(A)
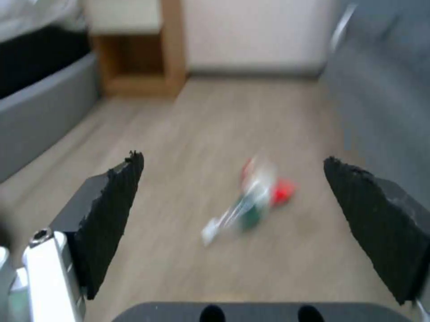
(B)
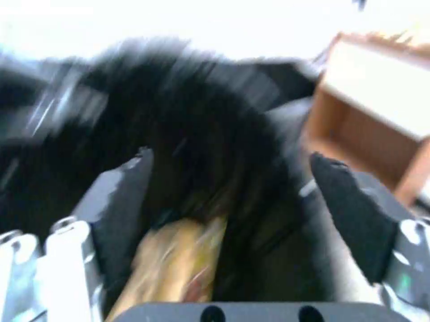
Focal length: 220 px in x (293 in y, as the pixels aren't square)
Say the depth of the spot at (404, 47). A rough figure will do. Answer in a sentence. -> From the lens, the spot at (404, 47) is about 0.67 metres away.
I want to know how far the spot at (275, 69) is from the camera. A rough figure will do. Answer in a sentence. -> The camera's distance to the spot at (275, 69) comes out to 0.77 metres.
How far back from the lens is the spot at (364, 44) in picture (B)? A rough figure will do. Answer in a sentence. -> The scene depth at the spot at (364, 44) in picture (B) is 0.75 metres.
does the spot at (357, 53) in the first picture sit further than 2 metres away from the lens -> no
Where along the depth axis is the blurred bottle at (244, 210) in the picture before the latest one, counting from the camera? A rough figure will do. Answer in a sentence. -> Seen from the camera, the blurred bottle at (244, 210) in the picture before the latest one lies at a depth of 0.53 metres.
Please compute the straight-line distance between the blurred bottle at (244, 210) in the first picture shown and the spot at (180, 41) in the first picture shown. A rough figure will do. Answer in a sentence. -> A string stretched from the blurred bottle at (244, 210) in the first picture shown to the spot at (180, 41) in the first picture shown would measure 0.97 metres.
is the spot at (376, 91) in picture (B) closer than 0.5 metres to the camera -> no
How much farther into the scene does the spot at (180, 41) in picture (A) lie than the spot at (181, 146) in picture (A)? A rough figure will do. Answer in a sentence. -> With the spot at (181, 146) in picture (A) set to zero depth, the spot at (180, 41) in picture (A) sits at 0.39 metres.
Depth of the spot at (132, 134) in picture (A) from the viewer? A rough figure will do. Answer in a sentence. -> Measured from the camera, the spot at (132, 134) in picture (A) is 0.94 metres away.
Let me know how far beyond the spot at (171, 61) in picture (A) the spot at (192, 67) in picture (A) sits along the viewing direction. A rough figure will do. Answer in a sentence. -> Relative to the spot at (171, 61) in picture (A), the spot at (192, 67) in picture (A) is further back by 0.27 metres.
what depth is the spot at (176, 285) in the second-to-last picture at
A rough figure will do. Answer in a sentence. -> The depth of the spot at (176, 285) in the second-to-last picture is 0.47 metres.
